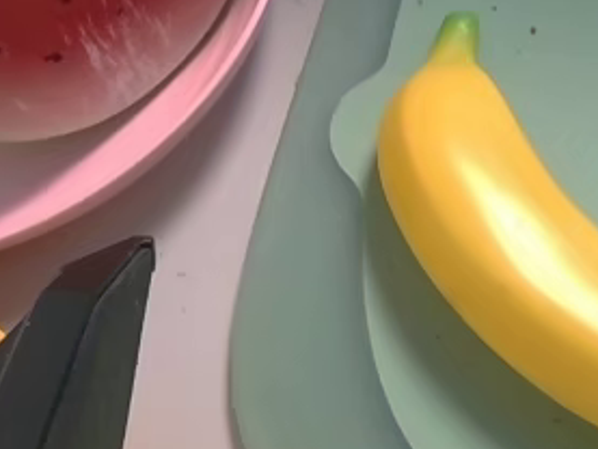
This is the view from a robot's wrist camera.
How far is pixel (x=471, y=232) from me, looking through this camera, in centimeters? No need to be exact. 19 cm
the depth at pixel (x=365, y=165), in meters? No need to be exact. 0.23 m
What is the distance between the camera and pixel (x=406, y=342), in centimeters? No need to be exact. 21 cm
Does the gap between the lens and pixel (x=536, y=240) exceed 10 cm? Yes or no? yes
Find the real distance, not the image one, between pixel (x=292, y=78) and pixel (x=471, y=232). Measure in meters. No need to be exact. 0.08 m
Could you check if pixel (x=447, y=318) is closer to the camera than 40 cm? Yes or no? yes
